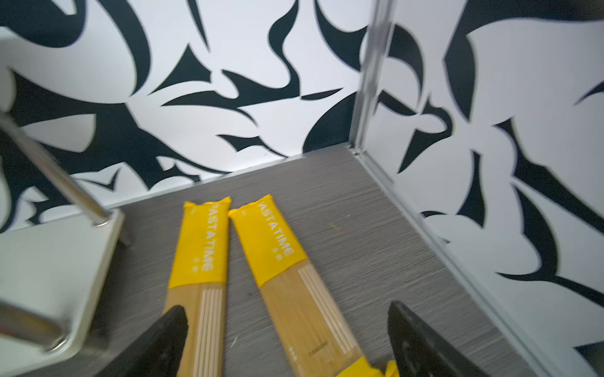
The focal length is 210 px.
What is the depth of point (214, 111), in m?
0.436
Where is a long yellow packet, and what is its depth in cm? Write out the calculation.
Position in the image: (198, 278)
Edges: (168, 285), (225, 288)
Size in pixels = sqrt((225 - 168)^2 + (288 - 285)^2) = 57 px
Actual size ≈ 8.2 cm
Distance = focal length * actual size / size in pixels = 210 * 8.2 / 57 = 30.2 cm
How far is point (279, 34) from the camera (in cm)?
38.4
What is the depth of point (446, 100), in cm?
33.6
